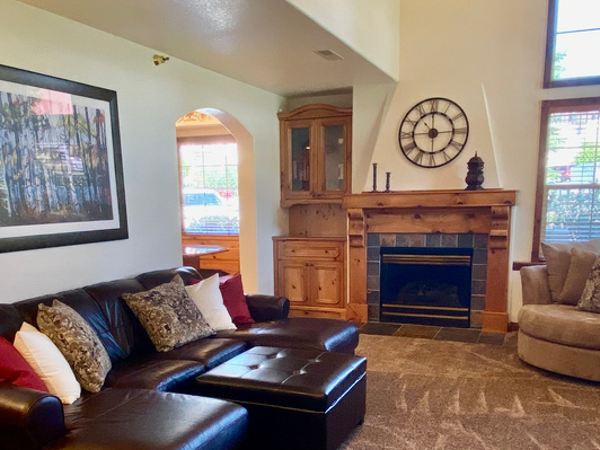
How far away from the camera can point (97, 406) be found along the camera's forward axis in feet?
8.58

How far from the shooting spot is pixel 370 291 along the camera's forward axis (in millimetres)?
6321

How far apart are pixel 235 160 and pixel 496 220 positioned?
12.7 ft

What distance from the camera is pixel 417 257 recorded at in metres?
6.13

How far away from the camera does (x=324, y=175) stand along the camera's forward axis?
6755 mm

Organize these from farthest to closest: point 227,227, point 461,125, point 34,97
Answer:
point 227,227
point 461,125
point 34,97

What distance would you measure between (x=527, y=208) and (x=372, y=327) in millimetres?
1909

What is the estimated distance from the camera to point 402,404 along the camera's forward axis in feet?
12.4

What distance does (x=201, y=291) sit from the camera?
13.7 ft

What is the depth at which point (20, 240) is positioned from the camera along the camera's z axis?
342 cm

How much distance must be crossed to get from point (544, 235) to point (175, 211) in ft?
11.6

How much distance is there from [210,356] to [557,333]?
8.55 feet

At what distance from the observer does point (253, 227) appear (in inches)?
249

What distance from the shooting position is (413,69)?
20.4 feet

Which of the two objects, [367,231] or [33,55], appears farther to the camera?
[367,231]

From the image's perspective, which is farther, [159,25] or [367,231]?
[367,231]

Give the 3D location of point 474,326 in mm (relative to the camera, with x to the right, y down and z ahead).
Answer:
(1781, 1054, 5975)

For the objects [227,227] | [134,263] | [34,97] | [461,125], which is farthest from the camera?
[227,227]

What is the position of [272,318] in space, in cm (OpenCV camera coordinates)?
(-21, 73, 445)

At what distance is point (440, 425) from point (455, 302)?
2.82 m

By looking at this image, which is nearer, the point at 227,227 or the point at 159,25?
the point at 159,25

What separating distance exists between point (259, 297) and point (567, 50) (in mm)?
3716

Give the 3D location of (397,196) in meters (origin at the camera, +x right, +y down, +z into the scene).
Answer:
(0.98, -0.26, 6.02)
